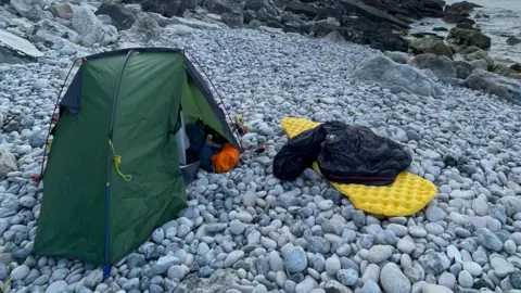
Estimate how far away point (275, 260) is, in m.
3.826
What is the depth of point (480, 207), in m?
4.539
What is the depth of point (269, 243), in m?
4.082
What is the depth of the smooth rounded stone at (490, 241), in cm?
395.3
